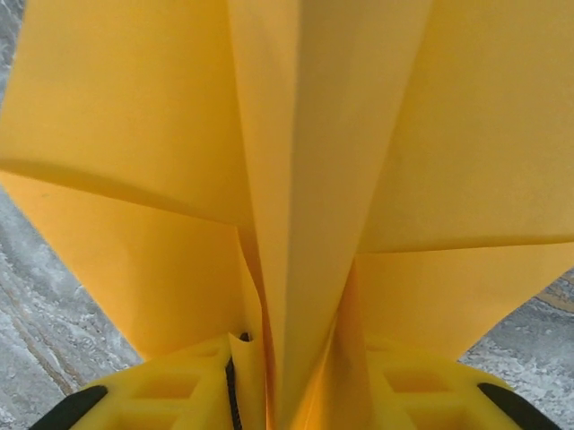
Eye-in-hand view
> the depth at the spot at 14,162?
about 7.5 centimetres
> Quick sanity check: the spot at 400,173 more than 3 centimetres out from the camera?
yes
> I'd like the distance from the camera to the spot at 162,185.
about 7.7 centimetres
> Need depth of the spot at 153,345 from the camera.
about 8.8 centimetres
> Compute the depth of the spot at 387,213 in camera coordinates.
about 7.7 centimetres
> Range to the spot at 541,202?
about 7.5 centimetres
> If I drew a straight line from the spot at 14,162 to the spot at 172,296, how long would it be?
about 4.5 centimetres
